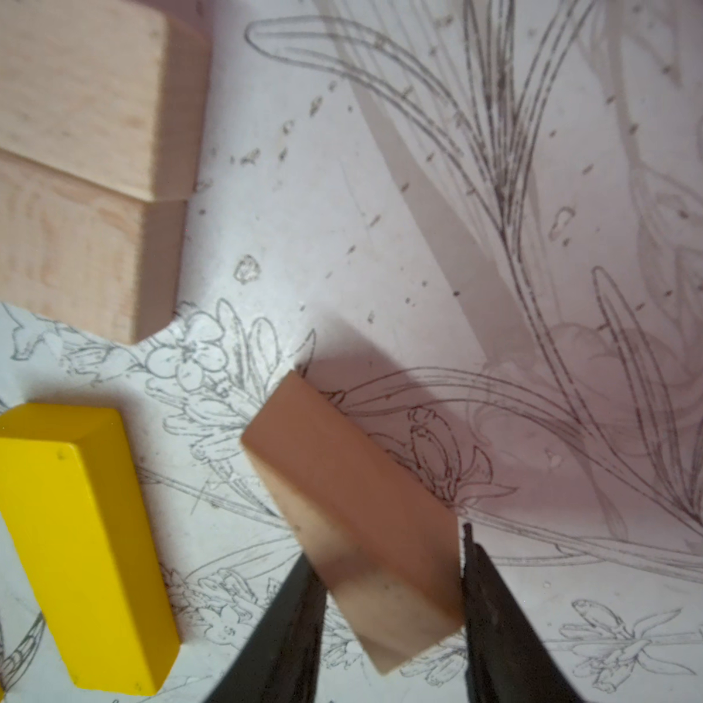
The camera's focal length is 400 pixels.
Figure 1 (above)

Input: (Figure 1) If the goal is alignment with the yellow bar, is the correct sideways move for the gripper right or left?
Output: left
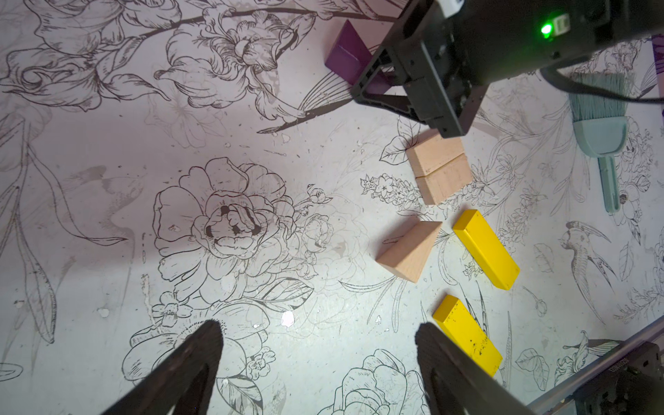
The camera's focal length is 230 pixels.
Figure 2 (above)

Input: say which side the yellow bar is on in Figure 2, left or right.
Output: right
